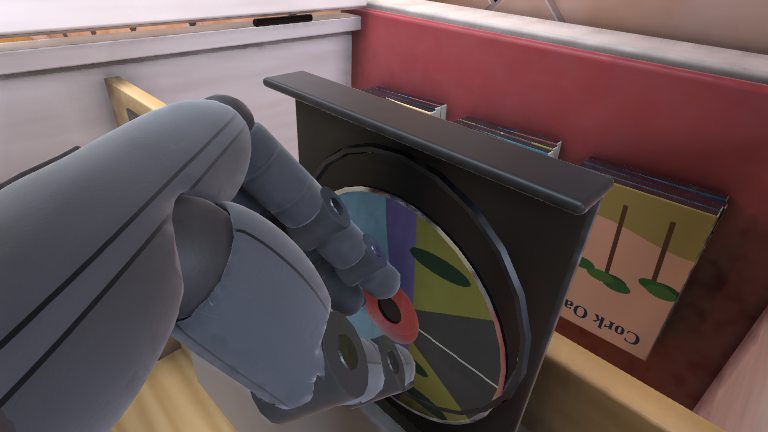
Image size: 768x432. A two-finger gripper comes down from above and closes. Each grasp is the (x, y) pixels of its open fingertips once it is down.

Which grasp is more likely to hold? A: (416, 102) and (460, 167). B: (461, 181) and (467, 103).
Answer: B

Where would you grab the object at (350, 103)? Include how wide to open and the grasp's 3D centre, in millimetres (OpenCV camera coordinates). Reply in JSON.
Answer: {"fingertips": [[436, 93], [439, 172]], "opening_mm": 26, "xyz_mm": [18, -27, 142]}

